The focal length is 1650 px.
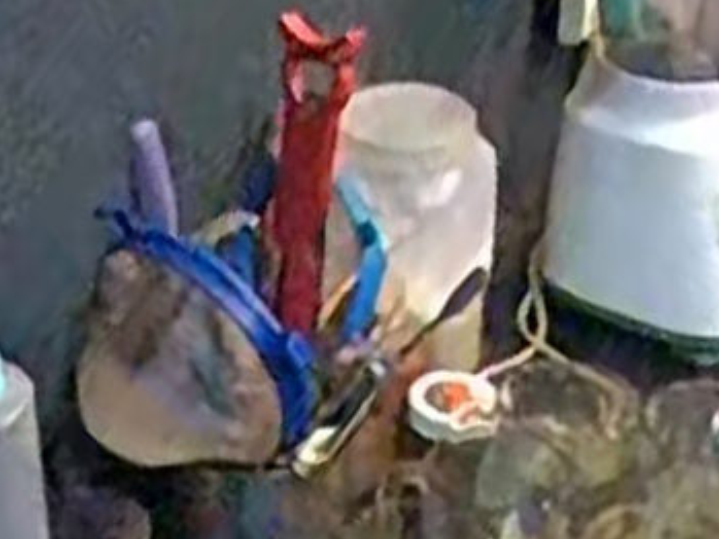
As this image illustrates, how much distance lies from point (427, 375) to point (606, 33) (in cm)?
29.4

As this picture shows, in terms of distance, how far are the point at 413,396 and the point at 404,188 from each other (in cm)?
13.4

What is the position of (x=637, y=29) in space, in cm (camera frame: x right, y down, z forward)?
(18.6, -16.1, 110.3)

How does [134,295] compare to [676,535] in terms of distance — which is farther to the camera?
[676,535]

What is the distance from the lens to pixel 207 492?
872 mm

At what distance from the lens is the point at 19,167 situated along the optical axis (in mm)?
771

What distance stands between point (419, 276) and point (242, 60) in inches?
10.20

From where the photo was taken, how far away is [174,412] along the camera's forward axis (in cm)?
85.2

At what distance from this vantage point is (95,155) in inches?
30.60

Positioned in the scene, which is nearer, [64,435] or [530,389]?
[64,435]

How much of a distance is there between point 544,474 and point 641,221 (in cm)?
34.6

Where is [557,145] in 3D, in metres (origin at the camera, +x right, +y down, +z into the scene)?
(0.146, -0.092, 1.218)

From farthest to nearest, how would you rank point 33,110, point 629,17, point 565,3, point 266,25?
1. point 565,3
2. point 629,17
3. point 266,25
4. point 33,110

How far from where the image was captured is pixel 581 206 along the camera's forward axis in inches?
48.71

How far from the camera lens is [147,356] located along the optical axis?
0.832 m

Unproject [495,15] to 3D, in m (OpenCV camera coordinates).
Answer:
(0.098, -0.184, 1.191)

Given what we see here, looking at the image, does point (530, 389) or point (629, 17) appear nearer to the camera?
point (530, 389)

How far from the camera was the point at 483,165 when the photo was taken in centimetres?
108.0

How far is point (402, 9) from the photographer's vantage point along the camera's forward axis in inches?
48.35

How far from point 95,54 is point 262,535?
27.1 centimetres

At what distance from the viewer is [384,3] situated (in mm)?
1236

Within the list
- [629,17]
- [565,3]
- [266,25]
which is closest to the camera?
[266,25]

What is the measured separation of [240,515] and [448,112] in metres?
0.321
